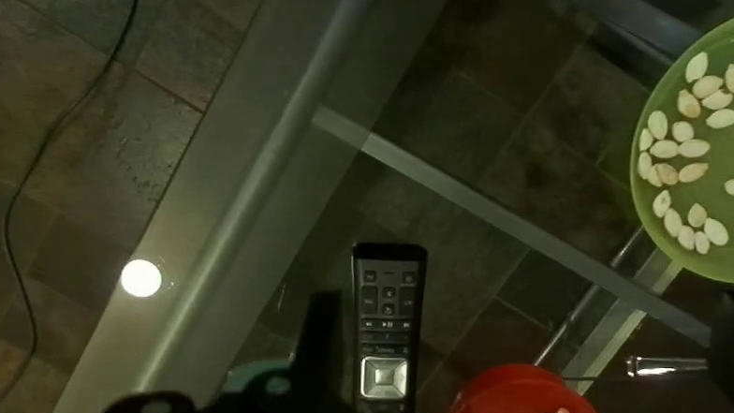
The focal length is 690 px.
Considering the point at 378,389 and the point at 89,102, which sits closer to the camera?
the point at 378,389

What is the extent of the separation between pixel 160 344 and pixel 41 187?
0.930 m

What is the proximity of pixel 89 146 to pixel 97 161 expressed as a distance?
0.031m

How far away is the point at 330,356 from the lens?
128 millimetres

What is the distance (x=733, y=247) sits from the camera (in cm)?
47.1

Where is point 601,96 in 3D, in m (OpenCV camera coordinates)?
(0.162, -0.076, 0.471)

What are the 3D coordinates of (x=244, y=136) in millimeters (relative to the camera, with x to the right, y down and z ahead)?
(-83, -48, 479)

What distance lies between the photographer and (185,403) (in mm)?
110

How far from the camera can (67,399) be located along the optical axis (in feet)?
1.811

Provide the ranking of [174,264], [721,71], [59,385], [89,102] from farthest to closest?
[59,385] → [89,102] → [174,264] → [721,71]

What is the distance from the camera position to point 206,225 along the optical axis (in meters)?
0.501

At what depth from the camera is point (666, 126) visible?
44.8cm

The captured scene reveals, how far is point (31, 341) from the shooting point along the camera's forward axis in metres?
1.440

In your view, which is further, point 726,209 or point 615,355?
point 615,355

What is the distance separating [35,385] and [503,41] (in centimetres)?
137.4

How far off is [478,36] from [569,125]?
91 millimetres

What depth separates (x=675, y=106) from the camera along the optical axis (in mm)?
445

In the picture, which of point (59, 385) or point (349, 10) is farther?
point (59, 385)

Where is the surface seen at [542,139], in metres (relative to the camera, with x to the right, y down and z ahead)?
(0.125, -0.048, 0.487)

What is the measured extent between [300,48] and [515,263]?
23.3 centimetres

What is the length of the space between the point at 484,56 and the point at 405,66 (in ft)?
0.176

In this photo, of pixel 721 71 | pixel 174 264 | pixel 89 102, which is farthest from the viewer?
pixel 89 102

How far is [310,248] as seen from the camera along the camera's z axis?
539 millimetres
